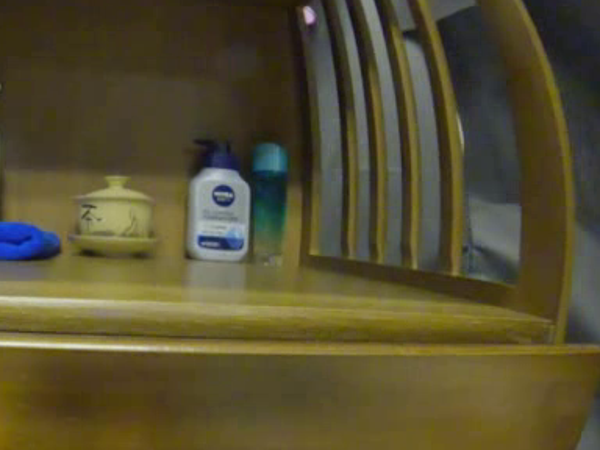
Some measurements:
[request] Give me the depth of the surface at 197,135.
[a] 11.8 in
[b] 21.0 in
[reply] [b]
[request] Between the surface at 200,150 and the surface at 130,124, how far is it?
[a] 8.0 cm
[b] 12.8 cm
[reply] [a]
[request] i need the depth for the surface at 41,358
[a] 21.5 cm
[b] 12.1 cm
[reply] [b]
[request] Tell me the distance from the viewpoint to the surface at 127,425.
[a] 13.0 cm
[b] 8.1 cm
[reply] [a]
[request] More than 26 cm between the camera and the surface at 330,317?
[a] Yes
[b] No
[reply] [b]
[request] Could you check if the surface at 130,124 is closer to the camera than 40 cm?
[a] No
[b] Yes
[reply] [a]
